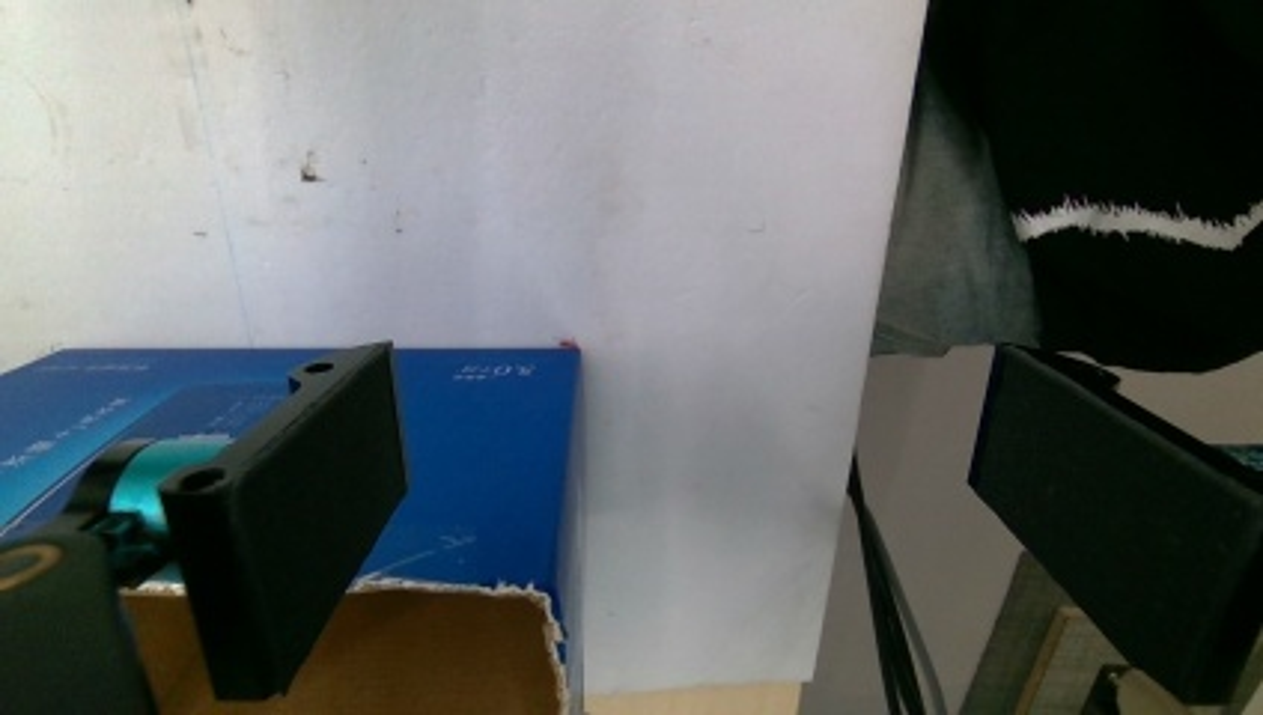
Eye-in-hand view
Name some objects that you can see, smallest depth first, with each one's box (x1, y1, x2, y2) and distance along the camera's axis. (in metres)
1. blue cardboard box: [0, 349, 581, 712]; 0.164 m
2. white board: [0, 0, 923, 691]; 0.288 m
3. black cloth with white stripe: [926, 0, 1263, 372]; 0.320 m
4. grey cloth: [870, 72, 1040, 355]; 0.398 m

